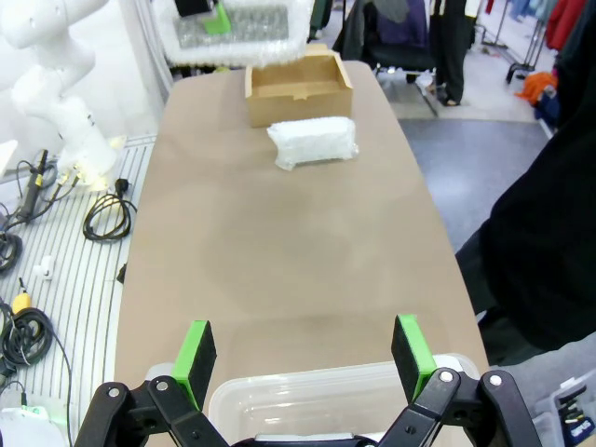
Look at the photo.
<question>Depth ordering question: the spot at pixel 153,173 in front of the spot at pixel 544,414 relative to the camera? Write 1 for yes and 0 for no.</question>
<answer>1</answer>
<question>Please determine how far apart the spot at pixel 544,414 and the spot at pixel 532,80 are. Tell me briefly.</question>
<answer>Somewhere around 268.5 cm.</answer>
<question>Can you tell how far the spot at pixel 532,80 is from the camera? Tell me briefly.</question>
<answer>About 229.2 cm.</answer>
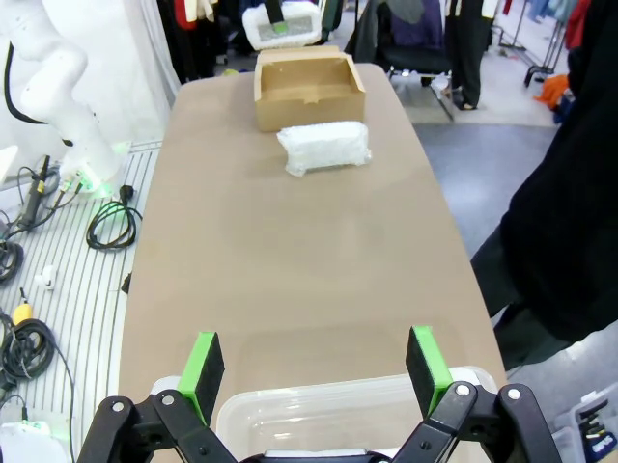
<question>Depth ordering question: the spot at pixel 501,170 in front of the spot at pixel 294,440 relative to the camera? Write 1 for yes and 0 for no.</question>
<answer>0</answer>
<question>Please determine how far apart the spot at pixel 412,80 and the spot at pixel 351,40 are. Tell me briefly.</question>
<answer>Somewhere around 66.4 cm.</answer>
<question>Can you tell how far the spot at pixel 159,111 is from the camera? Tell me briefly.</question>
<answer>About 194.0 cm.</answer>
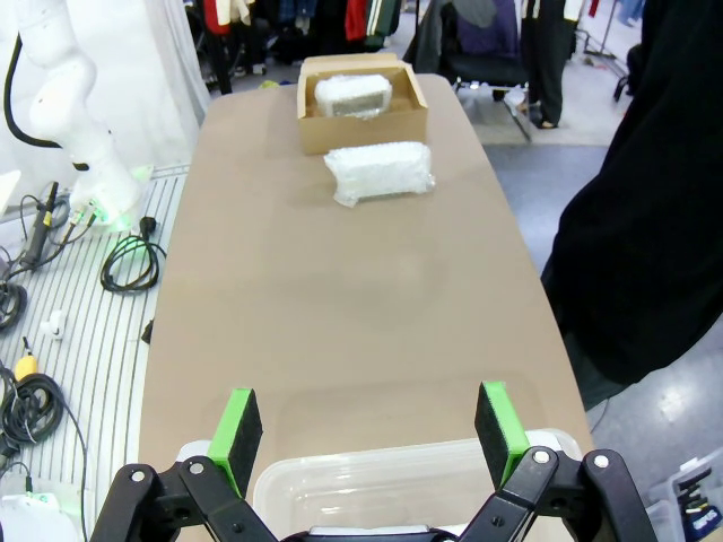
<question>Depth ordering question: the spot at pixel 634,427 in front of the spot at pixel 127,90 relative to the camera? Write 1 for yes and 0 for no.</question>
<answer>1</answer>
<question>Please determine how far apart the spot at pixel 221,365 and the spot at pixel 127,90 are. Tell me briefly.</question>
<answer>Somewhere around 175.6 cm.</answer>
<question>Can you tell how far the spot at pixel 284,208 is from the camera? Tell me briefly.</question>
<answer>About 69.7 cm.</answer>
